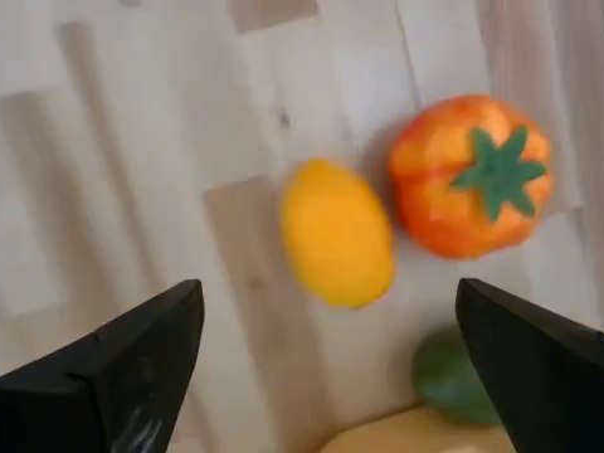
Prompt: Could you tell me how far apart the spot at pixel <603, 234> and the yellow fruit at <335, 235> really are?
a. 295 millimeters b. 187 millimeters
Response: b. 187 millimeters

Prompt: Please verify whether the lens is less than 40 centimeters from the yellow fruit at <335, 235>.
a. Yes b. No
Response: a. Yes

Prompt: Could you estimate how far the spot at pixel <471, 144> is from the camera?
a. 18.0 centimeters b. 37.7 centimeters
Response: a. 18.0 centimeters

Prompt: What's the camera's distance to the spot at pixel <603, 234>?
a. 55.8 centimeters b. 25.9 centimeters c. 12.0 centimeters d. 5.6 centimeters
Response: b. 25.9 centimeters

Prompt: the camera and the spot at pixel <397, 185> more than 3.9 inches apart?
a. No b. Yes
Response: b. Yes

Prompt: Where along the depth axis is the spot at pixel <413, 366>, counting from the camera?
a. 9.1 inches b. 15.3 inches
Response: a. 9.1 inches

